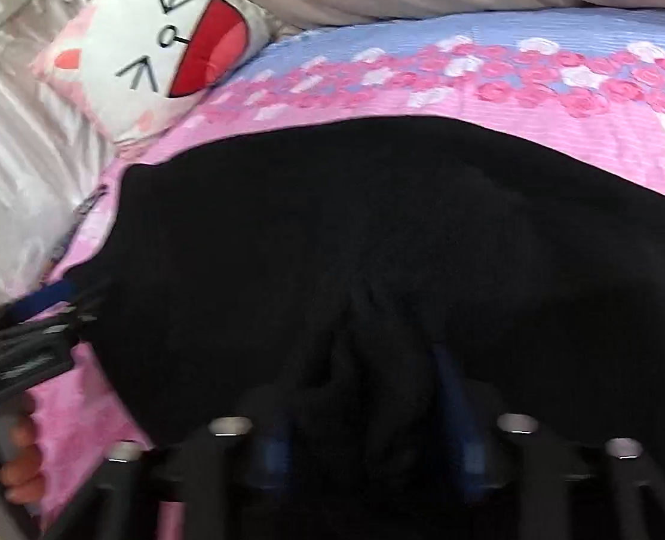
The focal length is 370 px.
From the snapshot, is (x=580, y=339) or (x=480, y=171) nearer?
(x=580, y=339)

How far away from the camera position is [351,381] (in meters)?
0.14

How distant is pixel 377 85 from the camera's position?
0.32 metres

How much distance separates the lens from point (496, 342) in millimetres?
124

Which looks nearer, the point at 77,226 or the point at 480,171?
the point at 480,171

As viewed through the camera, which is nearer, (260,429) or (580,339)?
(260,429)

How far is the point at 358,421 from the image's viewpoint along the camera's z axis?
0.13 m

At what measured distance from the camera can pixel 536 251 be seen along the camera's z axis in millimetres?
132

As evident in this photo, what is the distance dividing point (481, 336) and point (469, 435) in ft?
0.21

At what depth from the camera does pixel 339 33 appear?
1.558 feet

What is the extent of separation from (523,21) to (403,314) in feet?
1.15

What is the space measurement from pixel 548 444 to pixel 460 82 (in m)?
0.28

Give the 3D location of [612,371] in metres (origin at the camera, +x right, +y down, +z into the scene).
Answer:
(0.094, 0.036, 0.097)

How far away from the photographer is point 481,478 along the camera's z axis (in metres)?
0.06

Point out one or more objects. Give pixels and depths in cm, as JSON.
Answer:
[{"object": "black pants", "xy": [429, 233], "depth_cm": 16.3}]

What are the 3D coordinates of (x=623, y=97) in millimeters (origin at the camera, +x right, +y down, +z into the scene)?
(196, -119, 175)

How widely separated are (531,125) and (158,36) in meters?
0.58

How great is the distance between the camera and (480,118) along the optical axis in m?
0.22
